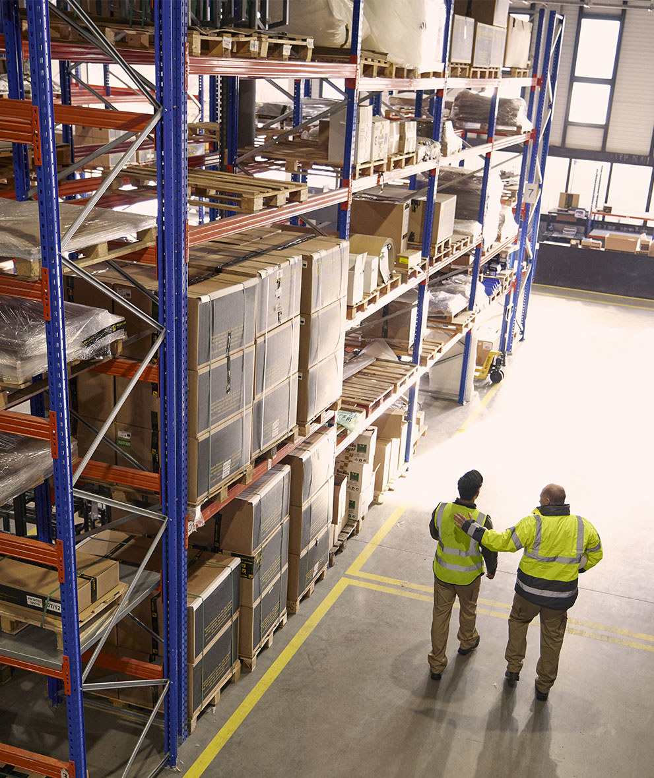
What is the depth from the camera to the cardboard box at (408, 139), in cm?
921.1
